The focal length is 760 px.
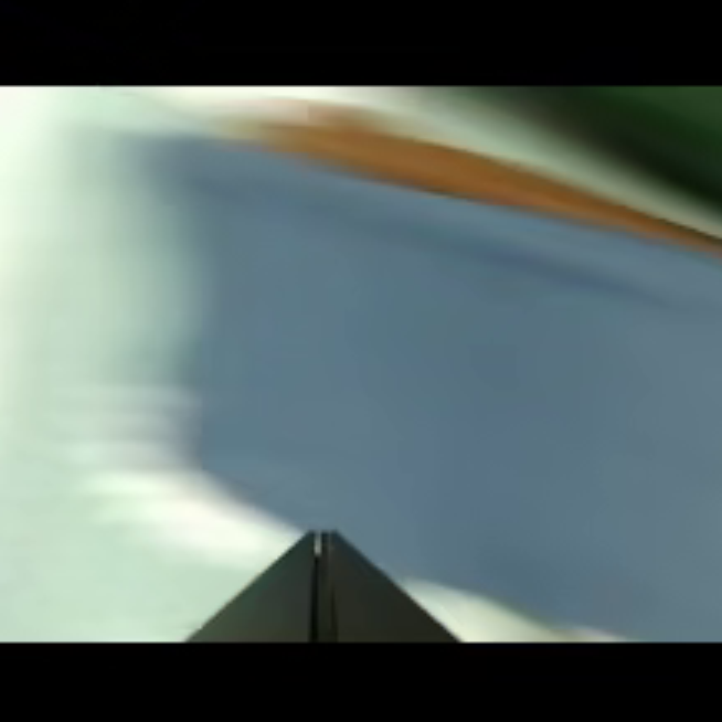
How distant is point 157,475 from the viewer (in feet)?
1.46

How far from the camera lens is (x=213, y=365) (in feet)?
1.41

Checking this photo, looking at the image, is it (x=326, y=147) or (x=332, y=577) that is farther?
(x=326, y=147)

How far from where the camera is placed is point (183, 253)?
1.386 feet

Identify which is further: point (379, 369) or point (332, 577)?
point (379, 369)

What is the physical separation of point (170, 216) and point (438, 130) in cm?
15.2

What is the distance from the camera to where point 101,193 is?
16.69 inches

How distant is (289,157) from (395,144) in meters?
0.06

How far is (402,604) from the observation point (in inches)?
5.75

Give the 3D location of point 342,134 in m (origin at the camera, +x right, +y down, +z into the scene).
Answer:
(-0.010, -0.119, 0.405)

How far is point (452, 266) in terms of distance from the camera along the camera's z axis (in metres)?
0.41

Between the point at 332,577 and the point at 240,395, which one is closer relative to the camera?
the point at 332,577

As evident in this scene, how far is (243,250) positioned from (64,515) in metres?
0.20

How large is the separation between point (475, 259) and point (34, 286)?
0.817 feet

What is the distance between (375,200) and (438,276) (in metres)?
0.05

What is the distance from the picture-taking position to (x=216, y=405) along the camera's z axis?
433 millimetres

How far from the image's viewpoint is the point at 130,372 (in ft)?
1.43

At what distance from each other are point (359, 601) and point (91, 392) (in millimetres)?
335

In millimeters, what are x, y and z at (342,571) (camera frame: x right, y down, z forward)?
(-4, 46, 163)

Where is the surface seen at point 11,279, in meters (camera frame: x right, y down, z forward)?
(-0.202, -0.047, 0.430)

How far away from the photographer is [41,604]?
1.550 ft
